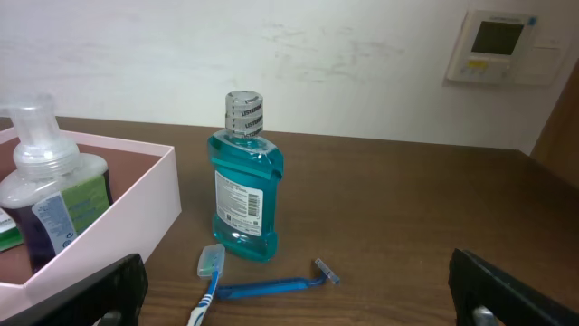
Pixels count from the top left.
Measured from the camera, the spot at pixel (356, 267) is 319 mm away.
Measured from the camera, the spot at pixel (412, 229) is 384 mm away.
Relative to the camera, the spot at pixel (99, 119) sits at a depth of 604 mm.
The camera sees the spot at pixel (296, 236) at a depth of 352 mm.
In this image, the depth of the spot at pixel (451, 298) is roughly 86 mm.
